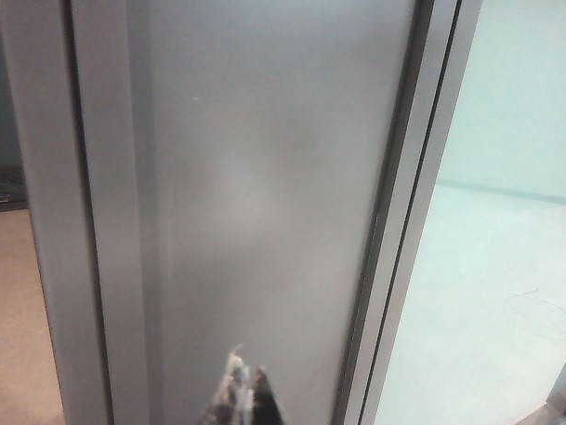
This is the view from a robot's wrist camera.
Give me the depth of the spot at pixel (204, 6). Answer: 22.5 centimeters
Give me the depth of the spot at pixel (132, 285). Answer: 25.4 centimeters
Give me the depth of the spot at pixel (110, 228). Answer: 23.3 centimeters
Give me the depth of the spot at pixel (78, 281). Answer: 23.5 centimeters
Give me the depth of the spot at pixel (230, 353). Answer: 33.4 centimeters
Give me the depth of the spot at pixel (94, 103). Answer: 20.5 centimeters
